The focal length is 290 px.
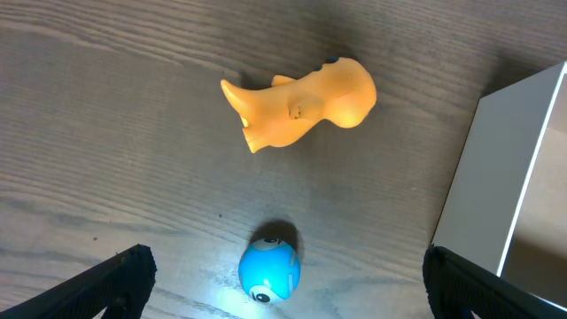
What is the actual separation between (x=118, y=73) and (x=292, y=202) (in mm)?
246

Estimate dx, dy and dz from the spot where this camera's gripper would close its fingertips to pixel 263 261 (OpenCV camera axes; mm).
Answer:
(-19, 57, 160)

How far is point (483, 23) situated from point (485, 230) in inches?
9.79

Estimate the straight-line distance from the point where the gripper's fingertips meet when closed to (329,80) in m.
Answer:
0.207

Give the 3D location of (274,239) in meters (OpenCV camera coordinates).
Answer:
(-0.011, 0.077, 0.279)

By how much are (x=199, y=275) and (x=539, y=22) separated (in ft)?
1.596

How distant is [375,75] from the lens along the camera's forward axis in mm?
329

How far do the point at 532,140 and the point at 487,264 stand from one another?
0.344 ft

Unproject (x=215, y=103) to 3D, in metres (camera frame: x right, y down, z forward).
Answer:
(-0.079, -0.064, 0.324)

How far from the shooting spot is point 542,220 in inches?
12.45

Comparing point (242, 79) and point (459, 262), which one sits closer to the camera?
point (459, 262)

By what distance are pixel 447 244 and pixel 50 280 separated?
416mm

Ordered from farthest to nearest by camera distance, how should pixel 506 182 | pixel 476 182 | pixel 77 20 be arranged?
pixel 77 20 > pixel 476 182 > pixel 506 182

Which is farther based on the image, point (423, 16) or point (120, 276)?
point (423, 16)

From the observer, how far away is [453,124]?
0.325m

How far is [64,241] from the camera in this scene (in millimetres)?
307

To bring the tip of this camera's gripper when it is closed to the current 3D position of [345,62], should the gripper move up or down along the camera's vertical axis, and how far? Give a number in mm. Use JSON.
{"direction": "up", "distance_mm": 126}

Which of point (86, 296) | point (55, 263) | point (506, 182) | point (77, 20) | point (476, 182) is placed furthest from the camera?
point (77, 20)

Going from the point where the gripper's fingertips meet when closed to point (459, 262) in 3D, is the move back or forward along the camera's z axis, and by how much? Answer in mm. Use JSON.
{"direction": "back", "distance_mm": 17}

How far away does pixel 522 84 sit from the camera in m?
0.265

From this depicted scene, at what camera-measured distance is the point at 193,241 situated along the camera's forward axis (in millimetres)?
309

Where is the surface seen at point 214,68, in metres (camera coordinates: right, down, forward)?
(-0.081, -0.104, 0.327)

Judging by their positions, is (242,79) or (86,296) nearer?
(86,296)

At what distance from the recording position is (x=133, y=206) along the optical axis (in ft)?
1.023

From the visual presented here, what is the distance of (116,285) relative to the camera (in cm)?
7.5

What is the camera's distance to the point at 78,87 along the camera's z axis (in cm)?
32.3

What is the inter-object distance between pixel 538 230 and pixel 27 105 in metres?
0.587
